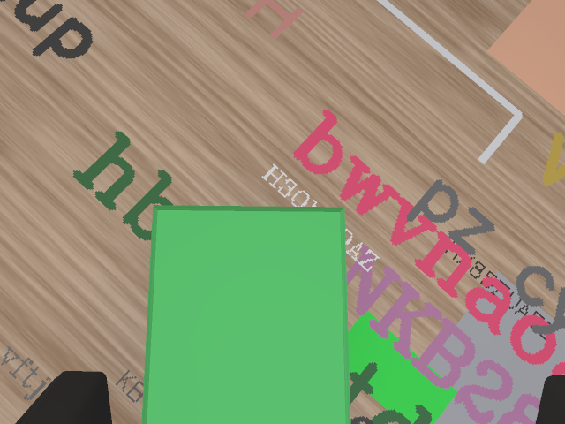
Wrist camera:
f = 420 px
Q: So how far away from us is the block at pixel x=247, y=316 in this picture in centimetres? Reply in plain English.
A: That's 7.5 cm.
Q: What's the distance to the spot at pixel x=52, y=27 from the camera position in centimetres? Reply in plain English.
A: Somewhere near 13.2 cm.
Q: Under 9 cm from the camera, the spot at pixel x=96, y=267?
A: No.
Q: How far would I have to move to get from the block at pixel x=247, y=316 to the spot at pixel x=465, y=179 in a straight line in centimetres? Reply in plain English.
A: The distance is about 9.0 cm.
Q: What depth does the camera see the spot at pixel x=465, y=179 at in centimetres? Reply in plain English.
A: Maybe 13.2 cm.
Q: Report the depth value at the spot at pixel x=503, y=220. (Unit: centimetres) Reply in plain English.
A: The depth is 13.1 cm.
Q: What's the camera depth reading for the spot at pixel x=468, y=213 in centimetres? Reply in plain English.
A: Depth: 13.0 cm.
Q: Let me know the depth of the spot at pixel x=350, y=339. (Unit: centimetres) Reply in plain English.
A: Estimated at 12.1 cm.
